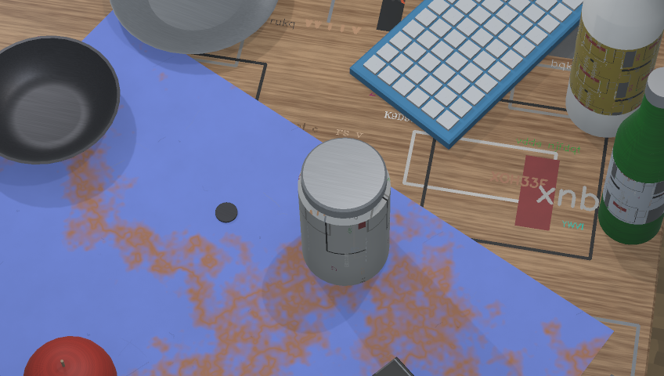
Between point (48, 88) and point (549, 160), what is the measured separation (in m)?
0.495

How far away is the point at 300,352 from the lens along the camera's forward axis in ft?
5.262

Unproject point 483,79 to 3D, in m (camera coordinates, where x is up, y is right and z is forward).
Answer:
(0.106, 0.148, 1.726)

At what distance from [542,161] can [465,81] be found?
4.32 inches

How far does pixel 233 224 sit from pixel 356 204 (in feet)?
0.632

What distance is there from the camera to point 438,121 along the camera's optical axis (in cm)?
170.3

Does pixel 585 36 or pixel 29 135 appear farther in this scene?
pixel 29 135

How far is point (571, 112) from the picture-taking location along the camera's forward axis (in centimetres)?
171.1

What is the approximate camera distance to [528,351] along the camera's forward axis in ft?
5.250

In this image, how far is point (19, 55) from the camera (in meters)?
1.743

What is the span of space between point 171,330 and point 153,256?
0.078 metres

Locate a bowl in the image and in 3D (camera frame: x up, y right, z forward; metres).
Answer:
(54, 99), at (0.087, -0.272, 1.739)

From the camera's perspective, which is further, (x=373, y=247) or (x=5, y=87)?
(x=5, y=87)

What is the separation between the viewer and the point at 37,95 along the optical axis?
1741mm

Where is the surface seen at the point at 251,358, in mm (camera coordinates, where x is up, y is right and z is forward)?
(-154, -72, 1602)

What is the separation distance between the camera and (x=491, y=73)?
5.674 ft

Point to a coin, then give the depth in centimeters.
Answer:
[226,212], 167.4 centimeters

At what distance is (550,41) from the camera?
1.750m

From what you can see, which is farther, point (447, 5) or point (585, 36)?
point (447, 5)
